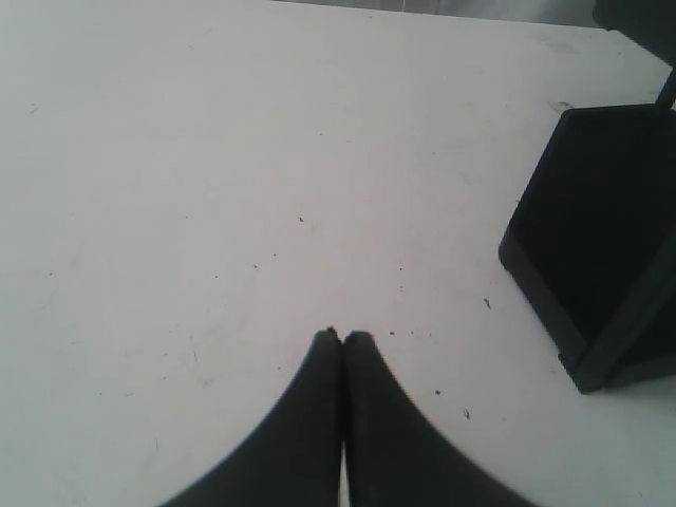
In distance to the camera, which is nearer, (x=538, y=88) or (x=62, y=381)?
(x=62, y=381)

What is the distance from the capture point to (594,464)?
0.259 m

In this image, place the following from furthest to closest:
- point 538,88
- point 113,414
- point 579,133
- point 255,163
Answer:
point 538,88, point 255,163, point 579,133, point 113,414

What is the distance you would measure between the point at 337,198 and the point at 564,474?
23.9 centimetres

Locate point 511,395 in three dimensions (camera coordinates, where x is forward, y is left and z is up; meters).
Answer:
(0.286, -0.096, -0.090)

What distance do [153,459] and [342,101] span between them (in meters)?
0.383

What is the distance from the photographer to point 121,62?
21.67 inches

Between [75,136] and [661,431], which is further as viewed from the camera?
[75,136]

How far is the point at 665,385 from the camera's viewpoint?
301 mm

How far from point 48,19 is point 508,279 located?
59.0cm

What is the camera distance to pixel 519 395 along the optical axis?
286 mm

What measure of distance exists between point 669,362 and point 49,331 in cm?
34.5

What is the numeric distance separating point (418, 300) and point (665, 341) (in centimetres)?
13.4

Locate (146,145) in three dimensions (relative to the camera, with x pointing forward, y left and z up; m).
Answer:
(0.444, 0.161, 0.072)

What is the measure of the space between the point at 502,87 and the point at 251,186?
0.327 m

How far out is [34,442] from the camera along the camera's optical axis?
9.58 inches

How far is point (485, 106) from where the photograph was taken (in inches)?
21.48

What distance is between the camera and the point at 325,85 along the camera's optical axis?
553mm

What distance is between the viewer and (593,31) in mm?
717

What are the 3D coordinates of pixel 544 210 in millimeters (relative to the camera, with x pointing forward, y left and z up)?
(329, -131, 12)

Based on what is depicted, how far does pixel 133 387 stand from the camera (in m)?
0.270

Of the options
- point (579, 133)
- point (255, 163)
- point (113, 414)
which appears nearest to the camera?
point (113, 414)

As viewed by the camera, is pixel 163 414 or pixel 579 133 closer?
pixel 163 414
